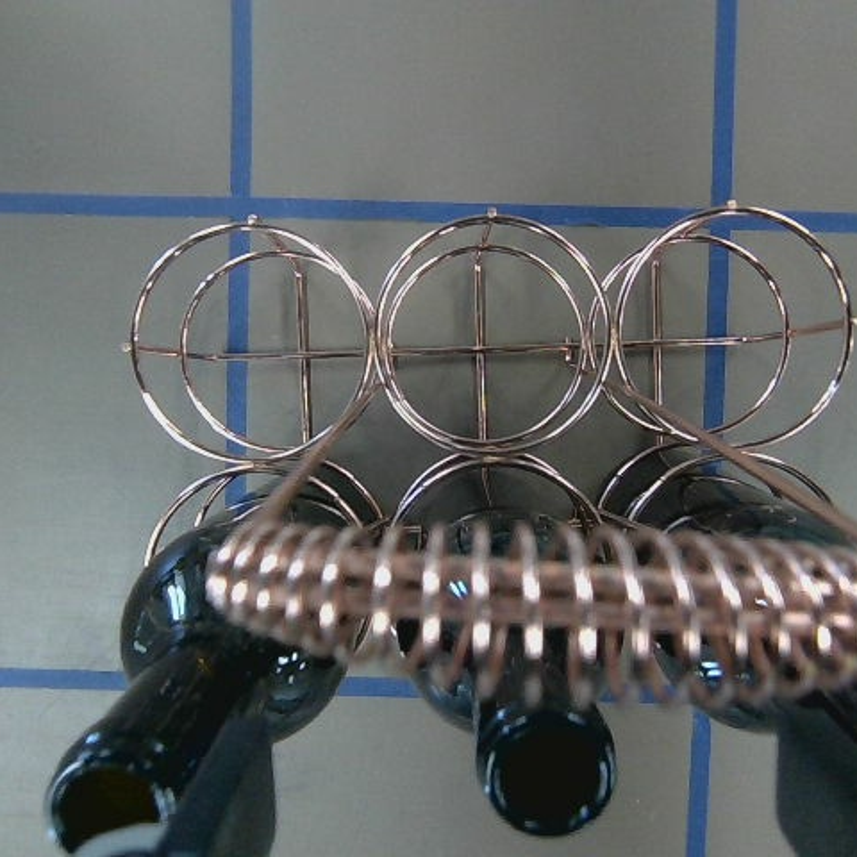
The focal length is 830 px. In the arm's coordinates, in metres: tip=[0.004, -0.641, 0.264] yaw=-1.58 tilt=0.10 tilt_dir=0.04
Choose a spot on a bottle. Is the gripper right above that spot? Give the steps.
Bottle: at (197, 670)
Where the gripper would land: (519, 728)
Gap right in the picture ≈ -0.073 m
Gap up in the picture ≈ 0.003 m
Picture right, in the arm's axes = (cos(yaw), sin(yaw)) = (cos(-1.58), sin(-1.58)) = (-0.009, -1.000)
Picture up, in the arm's axes = (-sin(yaw), cos(yaw)) = (1.000, -0.009)
Move = gap right × picture right + gap up × picture up = -0.073 × (-0.009, -1.000) + 0.003 × (1.000, -0.009) = (0.004, 0.073) m
Target = tip + move = (0.004, -0.641) + (0.004, 0.073) = (0.008, -0.568) m
Length of the move = √(0.004² + 0.073²) = 0.073 m
Lined up (within 0.02 m)? 0.073 ≥ 0.02, so no
